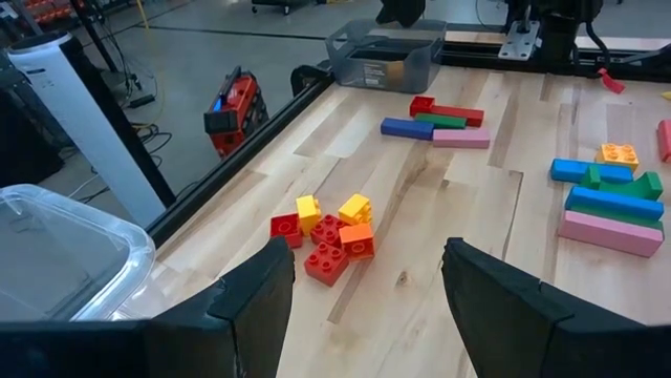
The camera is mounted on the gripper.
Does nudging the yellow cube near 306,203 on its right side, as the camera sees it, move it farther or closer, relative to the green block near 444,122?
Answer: farther
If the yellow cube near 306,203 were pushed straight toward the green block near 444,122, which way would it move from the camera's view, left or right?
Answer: right
